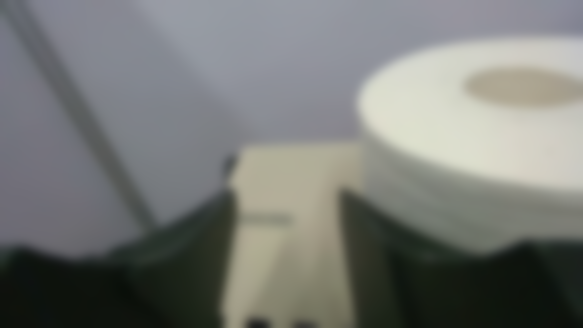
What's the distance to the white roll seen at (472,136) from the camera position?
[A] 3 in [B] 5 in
[A]
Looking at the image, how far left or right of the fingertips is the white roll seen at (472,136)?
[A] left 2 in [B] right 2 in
[B]
